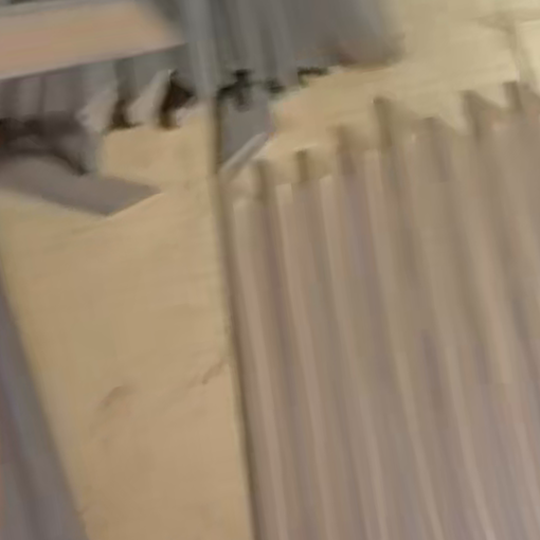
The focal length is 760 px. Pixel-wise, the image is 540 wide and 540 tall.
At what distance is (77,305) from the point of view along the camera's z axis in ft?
2.479

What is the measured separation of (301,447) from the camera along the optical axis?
2.240 feet

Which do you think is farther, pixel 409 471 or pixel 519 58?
pixel 519 58

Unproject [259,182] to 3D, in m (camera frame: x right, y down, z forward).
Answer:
(-0.011, -0.087, 0.796)

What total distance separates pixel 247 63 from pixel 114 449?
40.4cm

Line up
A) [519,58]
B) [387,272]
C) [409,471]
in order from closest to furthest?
1. [409,471]
2. [387,272]
3. [519,58]

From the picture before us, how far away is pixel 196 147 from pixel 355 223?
18.4 cm

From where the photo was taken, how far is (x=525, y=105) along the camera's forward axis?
816mm

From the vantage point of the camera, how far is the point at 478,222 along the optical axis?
0.767m

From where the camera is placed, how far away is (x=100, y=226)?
0.787 meters

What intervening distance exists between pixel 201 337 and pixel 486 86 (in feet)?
1.300

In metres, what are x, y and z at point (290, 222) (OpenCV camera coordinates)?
(0.021, -0.045, 0.780)

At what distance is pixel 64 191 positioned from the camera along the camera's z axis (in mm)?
802

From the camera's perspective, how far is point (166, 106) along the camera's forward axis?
0.827 meters

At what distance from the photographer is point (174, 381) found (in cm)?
73.0

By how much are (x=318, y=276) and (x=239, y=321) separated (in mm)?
90

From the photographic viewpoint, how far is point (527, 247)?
75.1cm

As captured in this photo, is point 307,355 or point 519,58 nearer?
point 307,355

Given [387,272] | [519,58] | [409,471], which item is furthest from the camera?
[519,58]

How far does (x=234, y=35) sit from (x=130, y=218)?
0.686ft

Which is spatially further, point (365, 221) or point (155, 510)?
point (365, 221)

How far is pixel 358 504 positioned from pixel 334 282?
0.221m

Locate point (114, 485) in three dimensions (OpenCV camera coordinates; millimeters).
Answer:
(-148, 205, 699)
